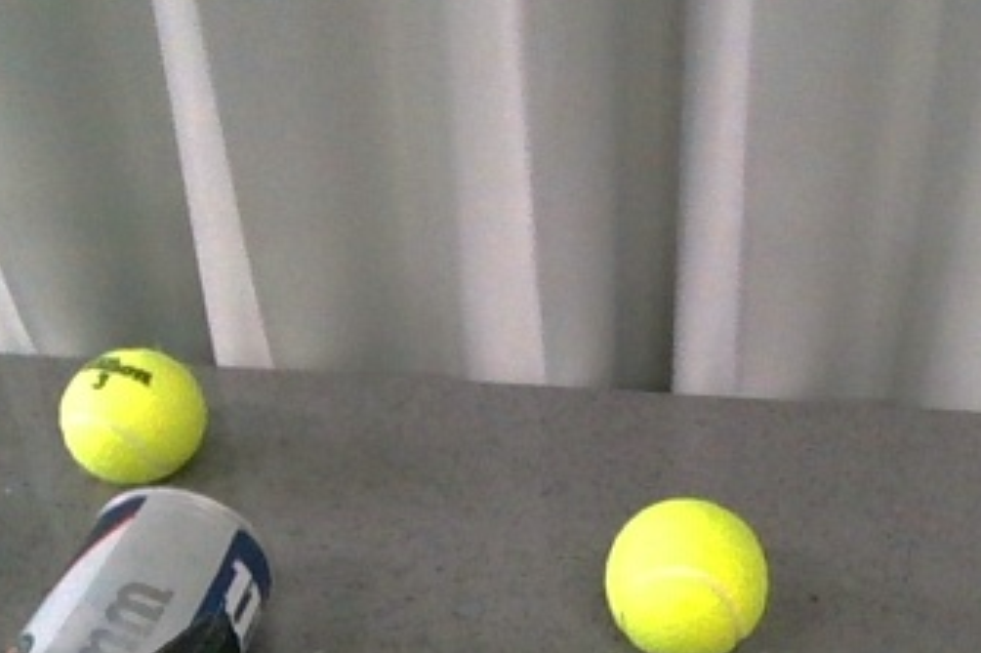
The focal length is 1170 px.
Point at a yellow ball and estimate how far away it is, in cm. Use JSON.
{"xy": [689, 581], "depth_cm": 46.2}
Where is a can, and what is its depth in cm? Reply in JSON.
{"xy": [168, 560], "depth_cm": 44.4}
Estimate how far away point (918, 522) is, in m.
0.585
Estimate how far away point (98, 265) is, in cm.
72.6
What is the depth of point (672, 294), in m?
0.705
